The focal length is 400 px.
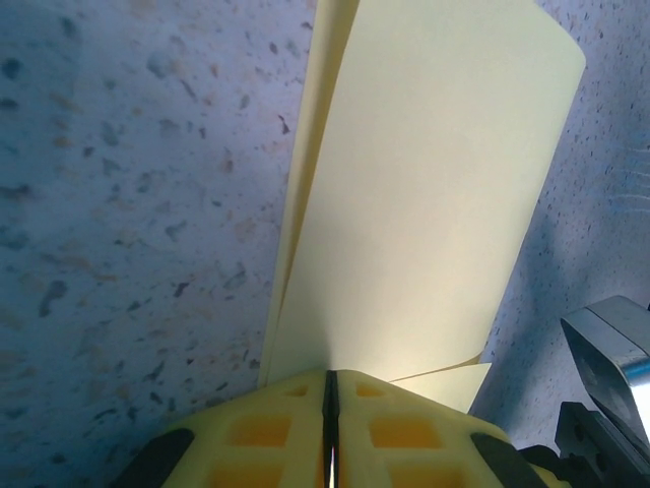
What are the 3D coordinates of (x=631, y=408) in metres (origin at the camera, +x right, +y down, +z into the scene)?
(0.095, 0.051, 0.121)

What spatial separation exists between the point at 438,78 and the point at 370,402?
0.240 ft

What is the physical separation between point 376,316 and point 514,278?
0.086 meters

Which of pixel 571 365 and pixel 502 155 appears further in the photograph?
pixel 571 365

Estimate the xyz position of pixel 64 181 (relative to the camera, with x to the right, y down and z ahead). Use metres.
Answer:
(-0.033, -0.008, 0.049)

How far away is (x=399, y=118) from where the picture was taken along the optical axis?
87 millimetres

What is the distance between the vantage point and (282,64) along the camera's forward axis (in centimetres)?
6.5

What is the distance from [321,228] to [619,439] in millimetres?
165

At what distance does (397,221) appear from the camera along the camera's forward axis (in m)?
0.097

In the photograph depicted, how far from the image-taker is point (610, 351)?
0.123 m

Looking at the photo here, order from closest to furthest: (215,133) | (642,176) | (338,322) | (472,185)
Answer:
1. (215,133)
2. (338,322)
3. (472,185)
4. (642,176)

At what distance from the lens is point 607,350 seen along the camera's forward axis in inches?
4.88

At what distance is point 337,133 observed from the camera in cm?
7.7

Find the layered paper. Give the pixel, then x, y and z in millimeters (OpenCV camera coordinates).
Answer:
(427, 203), at (27, -10, 103)

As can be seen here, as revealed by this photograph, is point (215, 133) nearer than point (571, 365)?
Yes

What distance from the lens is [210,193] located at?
0.063 metres

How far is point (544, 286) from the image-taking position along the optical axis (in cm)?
18.9

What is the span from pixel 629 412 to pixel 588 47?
13.1 centimetres
